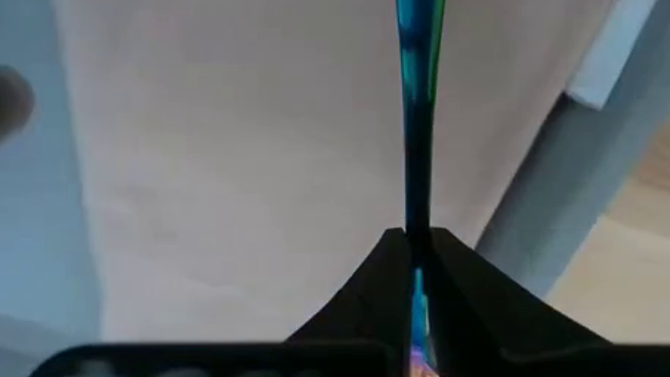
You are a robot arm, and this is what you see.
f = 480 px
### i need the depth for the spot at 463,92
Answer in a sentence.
I'd estimate 124 mm.

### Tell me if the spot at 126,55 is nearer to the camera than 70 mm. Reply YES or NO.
NO

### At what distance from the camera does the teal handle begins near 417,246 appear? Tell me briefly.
Depth: 97 mm.

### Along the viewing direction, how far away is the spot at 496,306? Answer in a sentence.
The spot at 496,306 sits about 68 mm away.

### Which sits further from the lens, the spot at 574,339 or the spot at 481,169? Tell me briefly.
Looks like the spot at 481,169.

